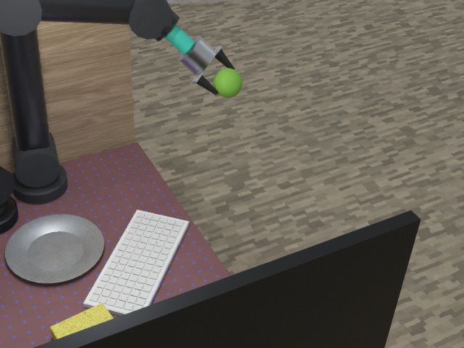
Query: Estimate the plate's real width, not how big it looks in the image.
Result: Around 21 centimetres
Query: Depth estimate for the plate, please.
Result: Around 162 centimetres
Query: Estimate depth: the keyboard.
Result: Around 158 centimetres
